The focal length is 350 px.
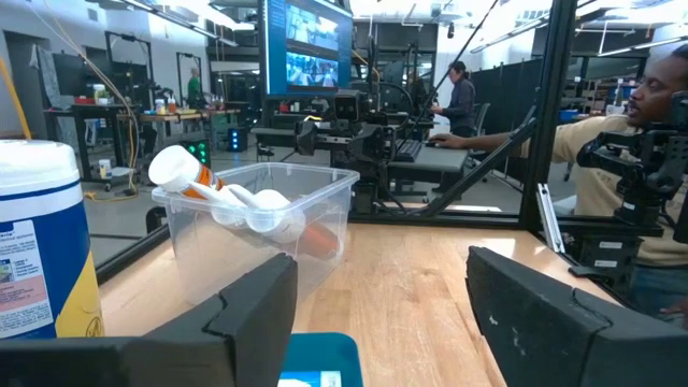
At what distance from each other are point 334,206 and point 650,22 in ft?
20.43

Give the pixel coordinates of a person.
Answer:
(645, 118)

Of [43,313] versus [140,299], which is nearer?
[43,313]

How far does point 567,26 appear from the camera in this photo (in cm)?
66.4

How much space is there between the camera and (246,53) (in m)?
5.18

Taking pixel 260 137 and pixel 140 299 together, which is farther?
pixel 260 137

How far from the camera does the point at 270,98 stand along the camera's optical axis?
1287mm

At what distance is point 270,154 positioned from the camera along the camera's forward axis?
1421 millimetres

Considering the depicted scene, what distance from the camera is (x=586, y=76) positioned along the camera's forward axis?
4802 mm

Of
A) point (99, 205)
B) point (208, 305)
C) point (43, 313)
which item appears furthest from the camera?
point (99, 205)

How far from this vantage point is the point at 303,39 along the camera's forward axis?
140.6 cm

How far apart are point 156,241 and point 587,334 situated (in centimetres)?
68.2

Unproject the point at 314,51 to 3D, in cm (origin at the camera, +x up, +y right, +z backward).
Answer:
(62.5, -13.8, -148.6)

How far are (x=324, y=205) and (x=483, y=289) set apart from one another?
0.36 m

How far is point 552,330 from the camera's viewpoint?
0.219ft

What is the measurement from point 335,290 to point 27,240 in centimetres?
34.2

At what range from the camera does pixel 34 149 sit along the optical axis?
0.28m

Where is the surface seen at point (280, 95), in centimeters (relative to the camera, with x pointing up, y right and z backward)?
(39.0, -25.5, -133.0)
